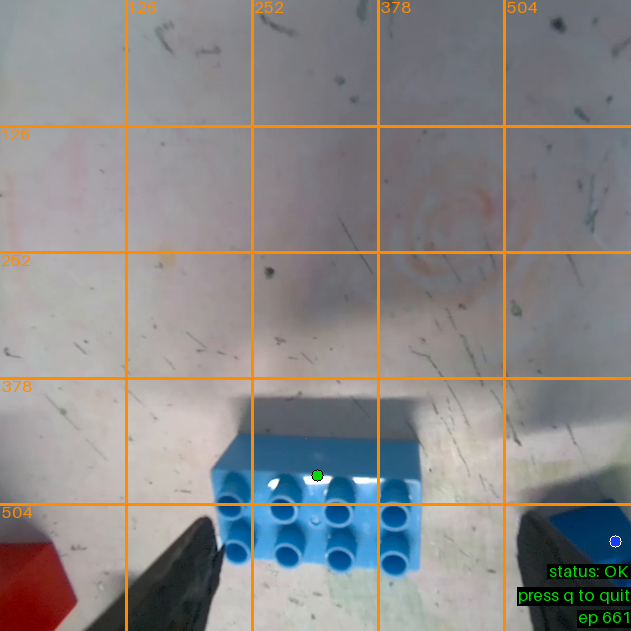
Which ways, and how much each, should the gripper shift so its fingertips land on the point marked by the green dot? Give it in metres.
left: 0.013; up: 0.005; forward: 0.012
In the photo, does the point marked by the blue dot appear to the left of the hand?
no
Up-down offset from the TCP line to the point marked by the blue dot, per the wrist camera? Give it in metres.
down: 0.013
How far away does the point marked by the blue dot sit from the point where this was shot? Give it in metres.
0.106
